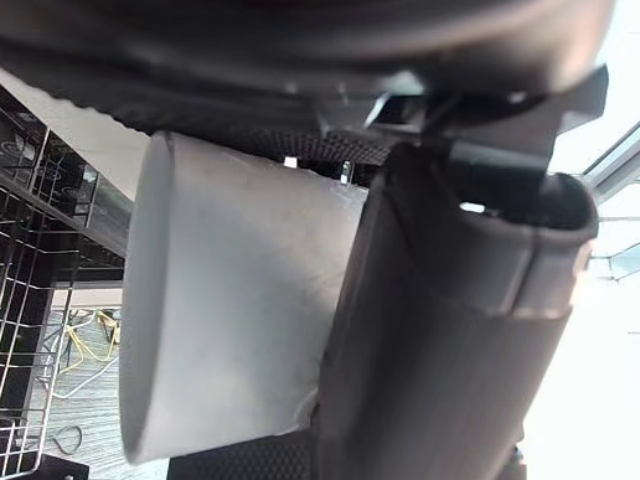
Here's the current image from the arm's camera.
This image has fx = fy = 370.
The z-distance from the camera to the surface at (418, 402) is 60 mm.
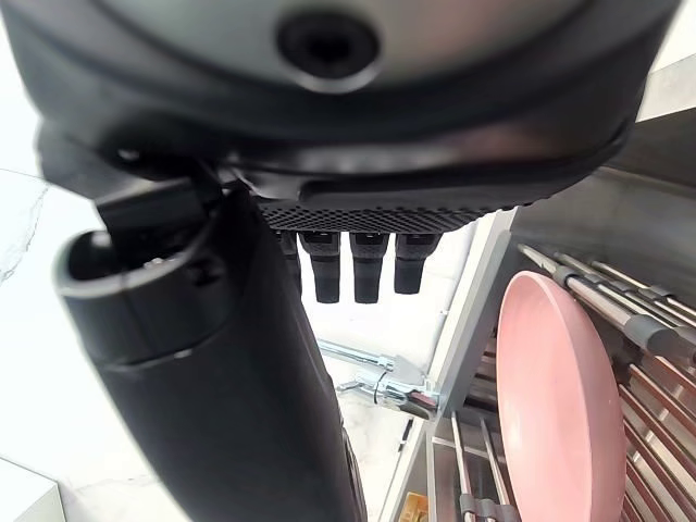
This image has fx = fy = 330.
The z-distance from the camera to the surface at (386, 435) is 670 mm.
